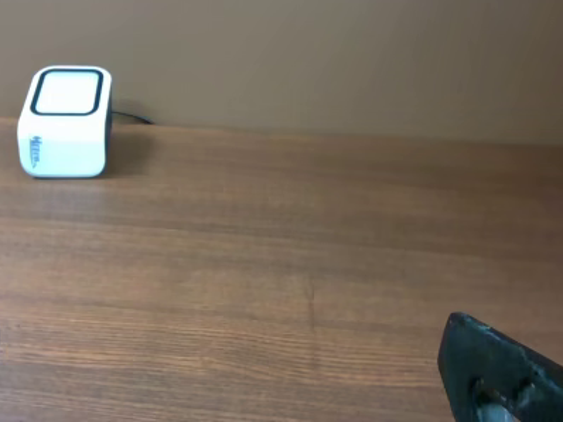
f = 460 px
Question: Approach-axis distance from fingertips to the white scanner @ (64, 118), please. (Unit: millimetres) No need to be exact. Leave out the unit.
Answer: 384

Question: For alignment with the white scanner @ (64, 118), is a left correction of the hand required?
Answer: Yes

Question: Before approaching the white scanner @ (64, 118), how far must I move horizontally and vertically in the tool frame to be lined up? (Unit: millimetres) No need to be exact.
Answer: 165 to the left, then 83 down

